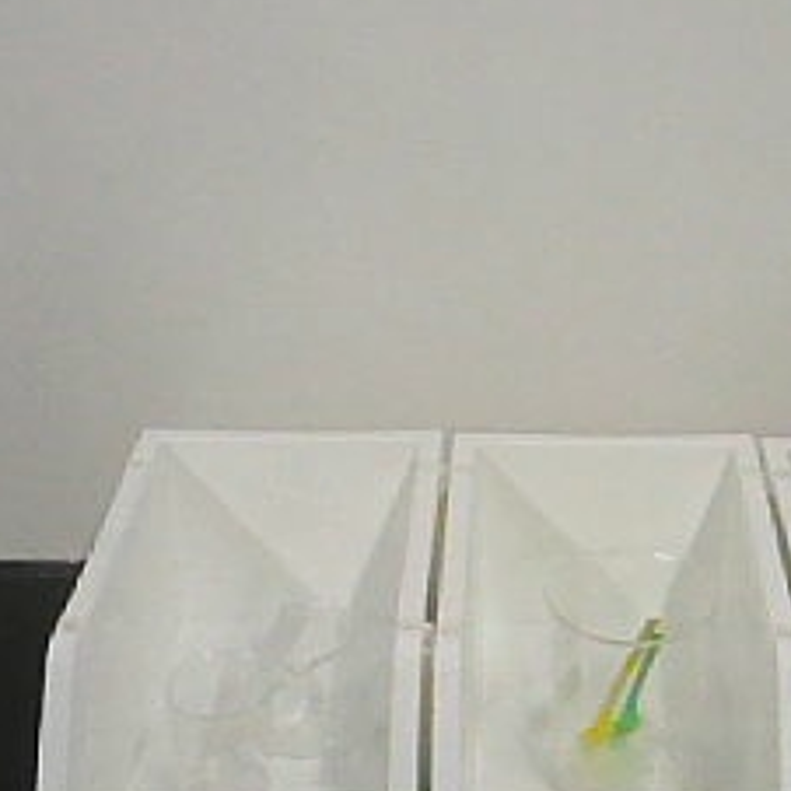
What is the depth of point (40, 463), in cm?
95.0
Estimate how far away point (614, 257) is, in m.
0.904
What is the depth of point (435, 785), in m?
0.701
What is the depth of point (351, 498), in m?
0.882
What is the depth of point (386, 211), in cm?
89.4
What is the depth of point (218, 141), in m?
0.874
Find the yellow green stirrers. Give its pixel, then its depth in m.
(621, 715), 0.807 m
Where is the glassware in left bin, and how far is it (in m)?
(225, 722), 0.824 m
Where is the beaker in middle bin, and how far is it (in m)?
(610, 624), 0.894 m
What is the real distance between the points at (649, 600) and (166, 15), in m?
0.382
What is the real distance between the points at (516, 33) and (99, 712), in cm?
37.9
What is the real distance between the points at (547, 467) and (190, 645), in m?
0.211
